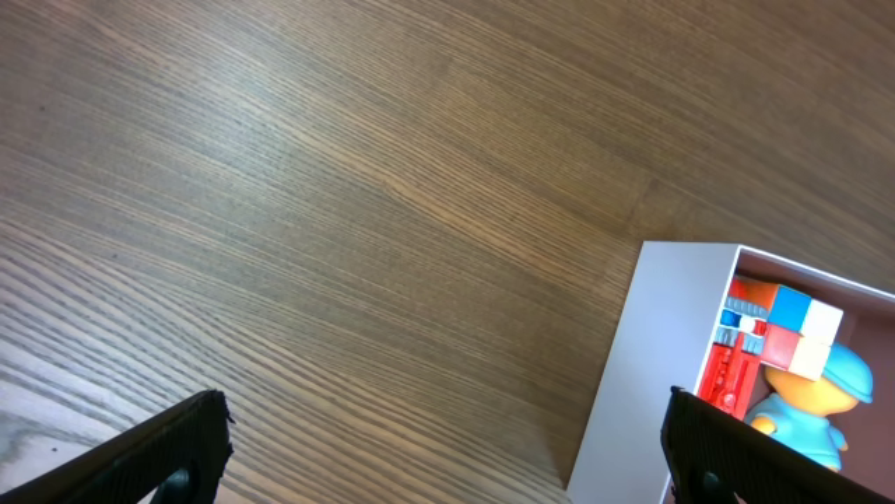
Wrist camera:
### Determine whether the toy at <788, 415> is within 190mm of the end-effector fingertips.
no

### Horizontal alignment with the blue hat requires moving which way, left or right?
right

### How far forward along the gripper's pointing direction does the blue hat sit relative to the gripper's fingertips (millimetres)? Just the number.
161

